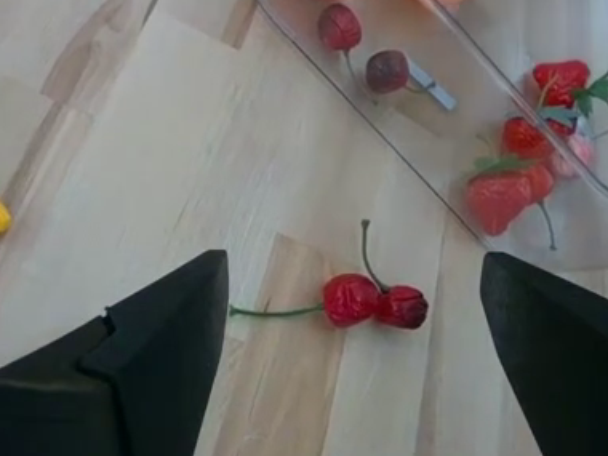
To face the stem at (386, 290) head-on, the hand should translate 2.4 centimeters to the right and 7.2 centimeters down.
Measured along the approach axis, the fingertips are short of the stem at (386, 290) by 11.0 centimeters.
